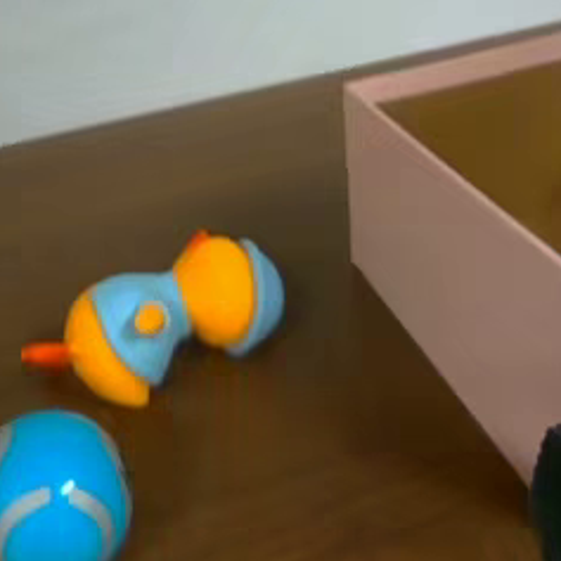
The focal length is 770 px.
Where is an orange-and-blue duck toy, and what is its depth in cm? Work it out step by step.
Pixel: (211, 301)
Endpoints: (75, 368), (273, 266)
Size in pixels = √((273 - 75)² + (368 - 266)²) = 223 px
Actual size ≈ 10.0 cm
Depth = focal length · actual size / size in pixels = 770 · 10.0 / 223 = 34.5 cm
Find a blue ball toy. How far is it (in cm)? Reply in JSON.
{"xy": [43, 488], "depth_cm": 24.9}
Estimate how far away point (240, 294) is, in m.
0.346
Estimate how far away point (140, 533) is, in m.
0.291
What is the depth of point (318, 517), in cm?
28.5
